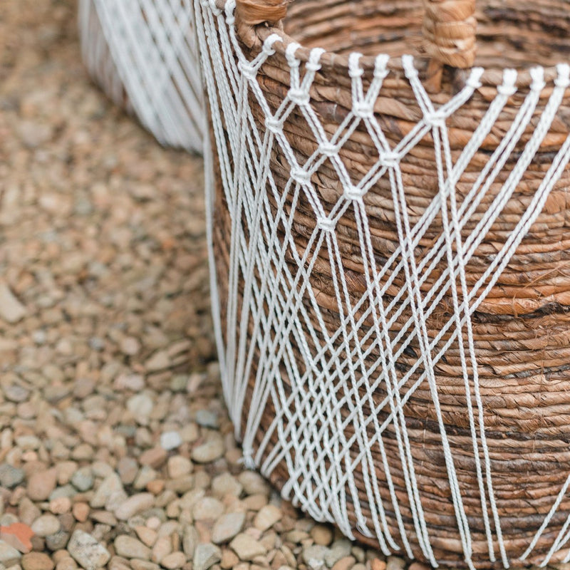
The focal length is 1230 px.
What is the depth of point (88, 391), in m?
0.724
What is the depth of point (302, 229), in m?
0.556
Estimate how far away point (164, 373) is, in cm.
73.5
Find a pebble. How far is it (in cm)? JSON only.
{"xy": [134, 505], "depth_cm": 65.5}
